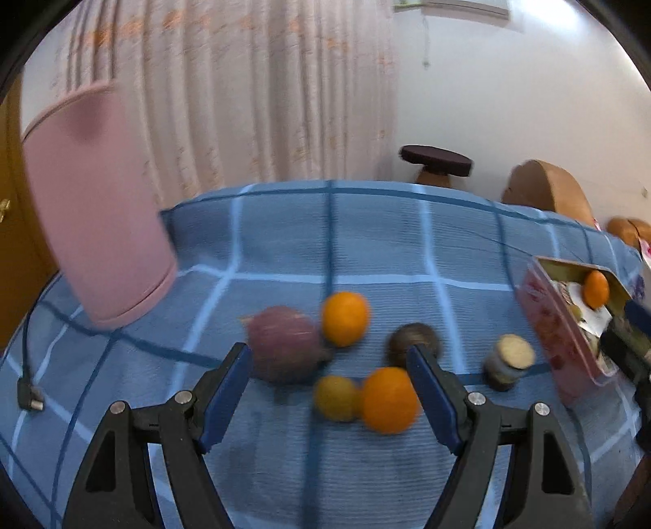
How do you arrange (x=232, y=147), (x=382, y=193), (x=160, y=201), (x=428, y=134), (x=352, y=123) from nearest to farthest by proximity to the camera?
(x=382, y=193) < (x=160, y=201) < (x=232, y=147) < (x=352, y=123) < (x=428, y=134)

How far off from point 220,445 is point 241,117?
1.116 m

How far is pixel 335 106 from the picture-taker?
50.74 inches

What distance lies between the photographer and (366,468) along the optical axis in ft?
0.360

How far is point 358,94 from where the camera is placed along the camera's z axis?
58.73 inches

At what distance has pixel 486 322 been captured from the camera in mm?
189

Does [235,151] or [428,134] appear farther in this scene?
[428,134]

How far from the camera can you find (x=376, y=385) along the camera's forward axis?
0.125 m

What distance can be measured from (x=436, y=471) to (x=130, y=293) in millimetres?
281

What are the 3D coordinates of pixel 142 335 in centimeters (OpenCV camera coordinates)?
(-16.9, 5.0, 17.8)

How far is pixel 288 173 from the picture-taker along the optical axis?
1.221 meters

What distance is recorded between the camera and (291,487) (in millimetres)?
100

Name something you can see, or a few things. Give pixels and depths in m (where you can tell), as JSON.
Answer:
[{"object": "dark round fruit", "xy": [407, 339]}, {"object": "purple fruit", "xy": [282, 342], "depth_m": 0.131}, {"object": "cable", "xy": [29, 390]}, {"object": "blue checked cloth", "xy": [366, 236], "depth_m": 0.251}, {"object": "pink cylinder", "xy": [94, 203]}, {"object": "yellow fruit", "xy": [335, 398], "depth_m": 0.127}]

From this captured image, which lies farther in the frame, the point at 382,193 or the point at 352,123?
the point at 352,123

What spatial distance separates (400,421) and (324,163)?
60.09 inches

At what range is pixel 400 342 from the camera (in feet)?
0.511

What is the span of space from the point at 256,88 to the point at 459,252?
3.634ft

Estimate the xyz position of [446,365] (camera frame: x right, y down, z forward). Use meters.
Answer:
(0.087, 0.062, 0.160)
